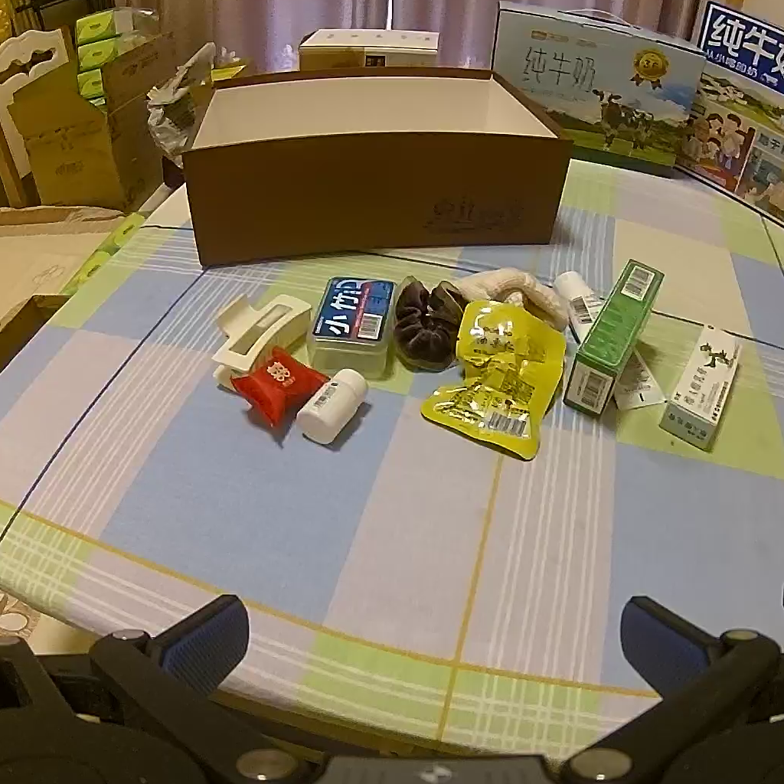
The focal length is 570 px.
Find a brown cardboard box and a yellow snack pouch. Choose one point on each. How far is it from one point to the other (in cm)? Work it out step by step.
Brown cardboard box: pixel (328, 161), depth ≈ 41.9 cm
Yellow snack pouch: pixel (511, 357), depth ≈ 38.2 cm
Offset across the image ≈ 22.6 cm
Depth offset = 41.9 - 38.2 = 3.7 cm
Total distance = sqrt(offset across the image^2 + depth offset^2) = sqrt(22.6^2 + 3.7^2) = 22.9 cm
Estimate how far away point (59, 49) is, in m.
1.00
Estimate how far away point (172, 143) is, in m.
1.05
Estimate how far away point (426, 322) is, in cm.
39.8
